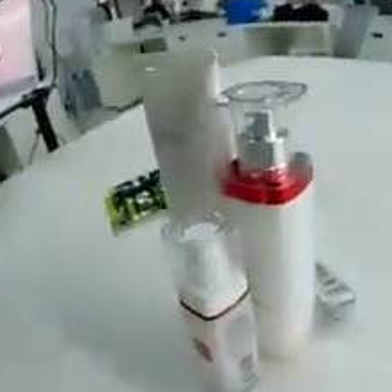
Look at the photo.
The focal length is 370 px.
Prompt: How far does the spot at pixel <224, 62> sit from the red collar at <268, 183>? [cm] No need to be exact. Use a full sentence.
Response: The distance from the red collar at <268, 183> to the spot at pixel <224, 62> is 283 centimetres.

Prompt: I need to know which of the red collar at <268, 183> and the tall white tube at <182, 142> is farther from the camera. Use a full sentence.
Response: When the red collar at <268, 183> and the tall white tube at <182, 142> are compared by camera distance, the farther is the tall white tube.

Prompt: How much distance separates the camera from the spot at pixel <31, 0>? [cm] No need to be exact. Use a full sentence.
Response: The spot at pixel <31, 0> is at a depth of 67 centimetres.

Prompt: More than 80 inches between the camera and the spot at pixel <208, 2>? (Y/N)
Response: Y.

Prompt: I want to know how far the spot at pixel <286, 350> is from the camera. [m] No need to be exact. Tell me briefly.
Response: The depth of the spot at pixel <286, 350> is 0.23 metres.

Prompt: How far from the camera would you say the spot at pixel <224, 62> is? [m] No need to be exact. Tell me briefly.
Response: The spot at pixel <224, 62> sits 2.79 metres from the camera.

